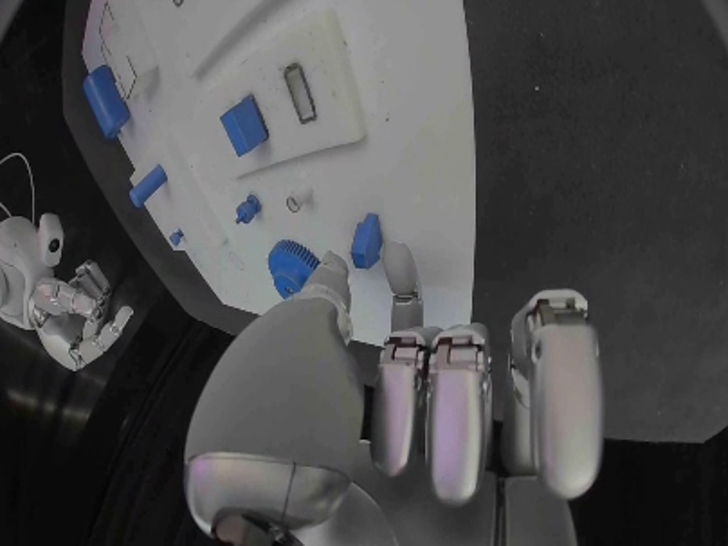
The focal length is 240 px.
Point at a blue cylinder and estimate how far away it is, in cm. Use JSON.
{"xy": [155, 177], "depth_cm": 16.6}
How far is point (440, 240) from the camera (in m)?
0.14
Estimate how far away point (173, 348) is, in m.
1.14
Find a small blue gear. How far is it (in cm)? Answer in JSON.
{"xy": [291, 265], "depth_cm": 19.0}
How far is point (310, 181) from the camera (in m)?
0.14
